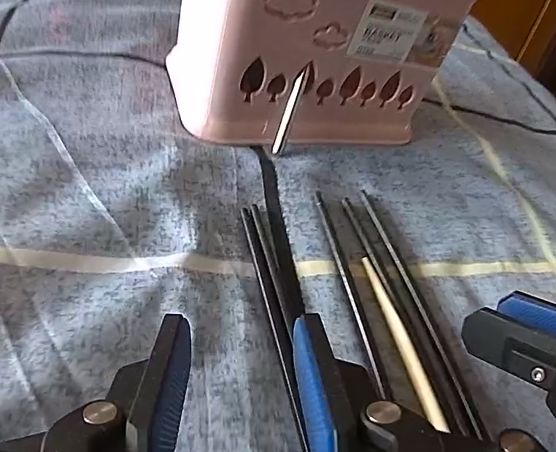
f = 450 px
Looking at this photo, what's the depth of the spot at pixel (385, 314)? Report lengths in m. About 0.179 m
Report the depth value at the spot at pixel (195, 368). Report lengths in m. About 0.143 m
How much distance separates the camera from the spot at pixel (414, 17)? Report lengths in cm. About 20.4 cm
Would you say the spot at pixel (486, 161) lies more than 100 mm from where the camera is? Yep
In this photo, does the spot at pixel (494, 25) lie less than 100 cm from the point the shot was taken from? Nope
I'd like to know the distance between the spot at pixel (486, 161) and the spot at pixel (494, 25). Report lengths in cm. About 152.9 cm
